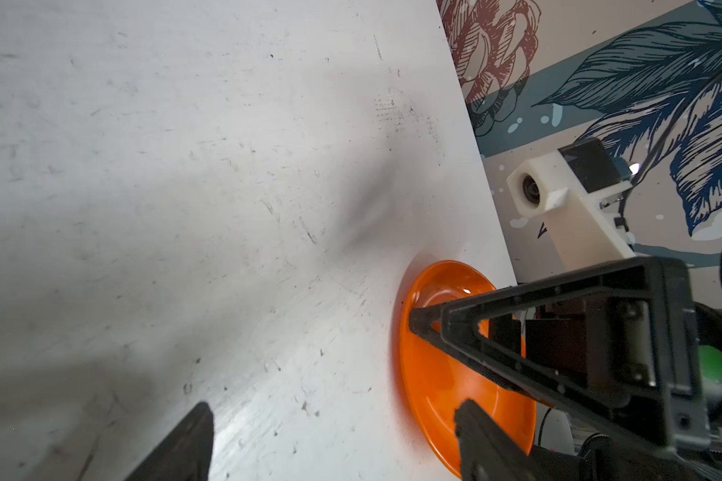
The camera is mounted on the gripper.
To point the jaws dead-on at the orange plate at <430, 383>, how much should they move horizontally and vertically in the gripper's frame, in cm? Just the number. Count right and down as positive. (7.4, 11.5)
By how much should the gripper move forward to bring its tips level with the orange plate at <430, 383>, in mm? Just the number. 105
